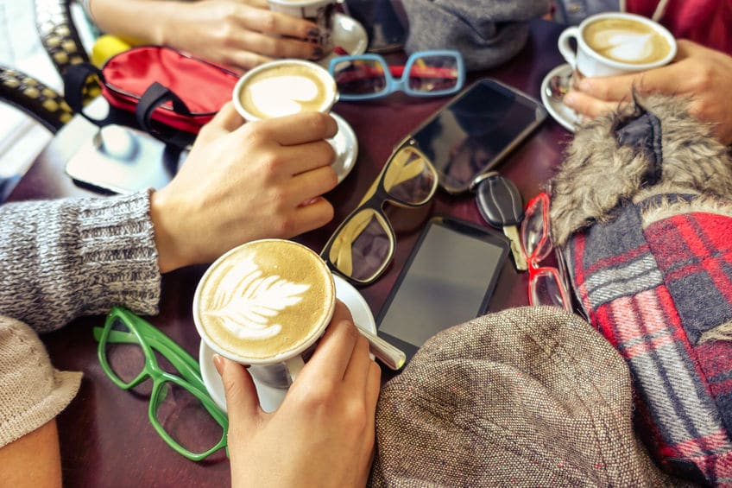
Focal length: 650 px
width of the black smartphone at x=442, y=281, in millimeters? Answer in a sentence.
I'd say 82 mm.
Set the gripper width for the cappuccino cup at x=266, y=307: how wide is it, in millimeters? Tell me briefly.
Just about 96 mm.
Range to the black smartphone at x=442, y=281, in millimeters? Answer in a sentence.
I'd say 582 mm.
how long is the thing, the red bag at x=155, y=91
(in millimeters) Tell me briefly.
Somewhere around 176 mm.
